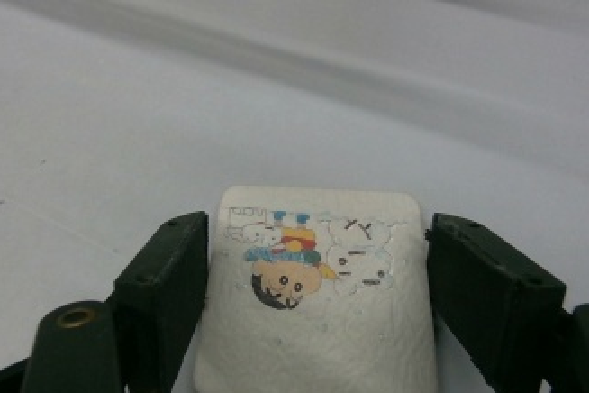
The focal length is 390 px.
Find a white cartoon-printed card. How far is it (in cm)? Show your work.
Location: (317, 321)
Edges: (208, 291), (429, 304)
Apparent size = √((429 - 208)² + (304 - 291)²) = 221 px
Physical size ≈ 5.1 cm
Depth = focal length · physical size / apparent size = 390 · 5.1 / 221 = 9.0 cm
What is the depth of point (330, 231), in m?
0.096
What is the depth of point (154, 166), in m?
0.126
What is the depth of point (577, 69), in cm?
14.5
